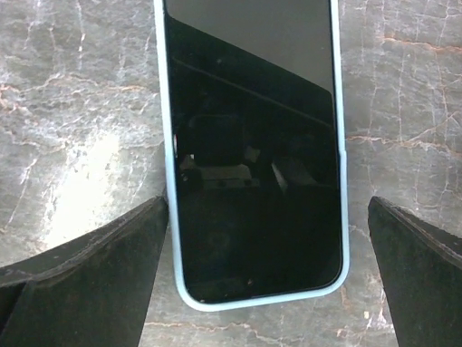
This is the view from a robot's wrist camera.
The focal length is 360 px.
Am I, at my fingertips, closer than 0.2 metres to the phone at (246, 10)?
Yes.
